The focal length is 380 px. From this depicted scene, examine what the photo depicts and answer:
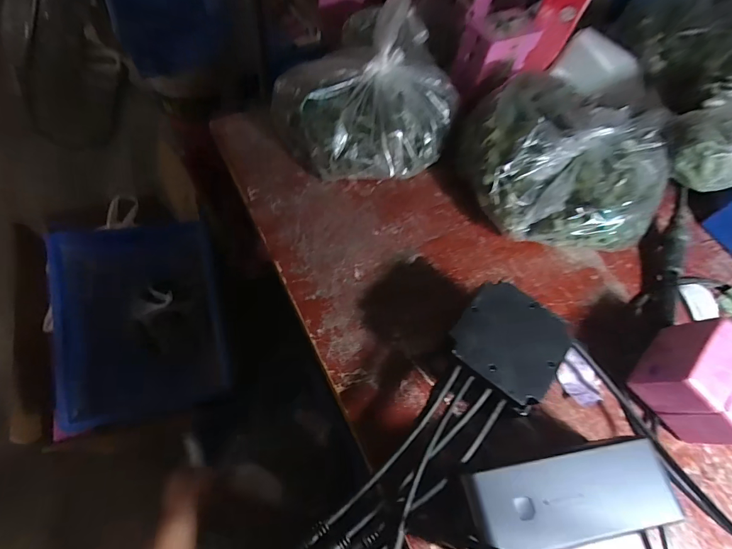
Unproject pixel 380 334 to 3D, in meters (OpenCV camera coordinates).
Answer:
(0.011, 0.051, 0.317)

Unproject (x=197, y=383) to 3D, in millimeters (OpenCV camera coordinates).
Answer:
(-325, 213, 706)

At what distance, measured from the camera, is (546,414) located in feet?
0.986

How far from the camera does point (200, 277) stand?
743mm

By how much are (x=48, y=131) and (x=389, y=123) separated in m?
1.337

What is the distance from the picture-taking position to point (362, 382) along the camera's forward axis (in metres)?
0.292

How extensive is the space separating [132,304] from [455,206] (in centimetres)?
58.5

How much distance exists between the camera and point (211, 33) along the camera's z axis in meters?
1.129

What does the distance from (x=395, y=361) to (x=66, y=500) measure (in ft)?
3.057

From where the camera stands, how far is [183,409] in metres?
0.678

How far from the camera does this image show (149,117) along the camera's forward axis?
1399mm

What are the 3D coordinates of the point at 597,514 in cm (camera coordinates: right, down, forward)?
(13.1, 13.9, 22.2)

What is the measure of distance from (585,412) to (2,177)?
1838 millimetres

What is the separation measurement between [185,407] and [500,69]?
2.350 feet

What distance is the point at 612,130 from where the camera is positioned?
369 mm

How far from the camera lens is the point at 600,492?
22.8 cm

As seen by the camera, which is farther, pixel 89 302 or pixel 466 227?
pixel 89 302

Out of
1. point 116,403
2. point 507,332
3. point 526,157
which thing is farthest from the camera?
point 116,403

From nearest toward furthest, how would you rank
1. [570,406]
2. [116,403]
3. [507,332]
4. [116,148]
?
[507,332] < [570,406] < [116,403] < [116,148]

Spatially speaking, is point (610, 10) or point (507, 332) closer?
point (507, 332)

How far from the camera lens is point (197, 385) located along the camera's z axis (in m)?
0.705

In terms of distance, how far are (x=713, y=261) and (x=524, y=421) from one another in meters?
0.280

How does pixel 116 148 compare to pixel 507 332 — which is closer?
pixel 507 332
